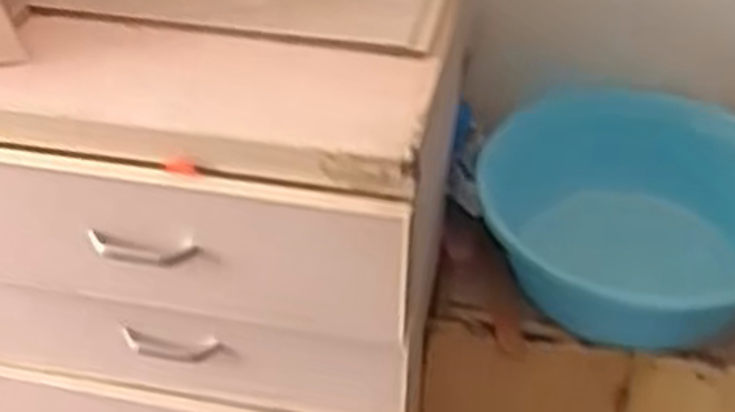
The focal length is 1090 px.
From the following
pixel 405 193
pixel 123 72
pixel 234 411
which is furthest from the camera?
pixel 234 411

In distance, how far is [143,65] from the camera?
1019mm

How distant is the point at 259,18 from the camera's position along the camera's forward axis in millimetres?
1058

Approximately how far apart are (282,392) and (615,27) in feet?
1.96

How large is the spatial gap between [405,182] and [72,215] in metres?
0.30

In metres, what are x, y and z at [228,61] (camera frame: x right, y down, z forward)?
(-0.132, -0.136, 1.025)

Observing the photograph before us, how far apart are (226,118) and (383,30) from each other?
0.594 feet

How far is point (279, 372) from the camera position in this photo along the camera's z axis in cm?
109.4

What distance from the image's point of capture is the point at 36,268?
101.8 centimetres

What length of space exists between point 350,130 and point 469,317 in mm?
338

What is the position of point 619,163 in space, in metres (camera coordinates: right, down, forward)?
(0.284, -0.048, 1.237)

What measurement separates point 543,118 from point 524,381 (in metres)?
0.30

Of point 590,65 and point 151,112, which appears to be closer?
point 151,112

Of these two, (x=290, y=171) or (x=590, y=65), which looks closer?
(x=290, y=171)

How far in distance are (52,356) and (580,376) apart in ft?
1.85

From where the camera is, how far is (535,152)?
1265 mm

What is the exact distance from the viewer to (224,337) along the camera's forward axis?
1079 mm

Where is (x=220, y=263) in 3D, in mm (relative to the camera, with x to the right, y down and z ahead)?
(-133, 52, 979)

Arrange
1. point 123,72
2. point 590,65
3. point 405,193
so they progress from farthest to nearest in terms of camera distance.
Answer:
point 590,65 → point 123,72 → point 405,193

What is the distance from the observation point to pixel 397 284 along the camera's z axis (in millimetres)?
958

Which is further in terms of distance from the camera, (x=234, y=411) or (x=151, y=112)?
(x=234, y=411)

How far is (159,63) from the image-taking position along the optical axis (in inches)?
40.30

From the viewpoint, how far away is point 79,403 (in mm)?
1168
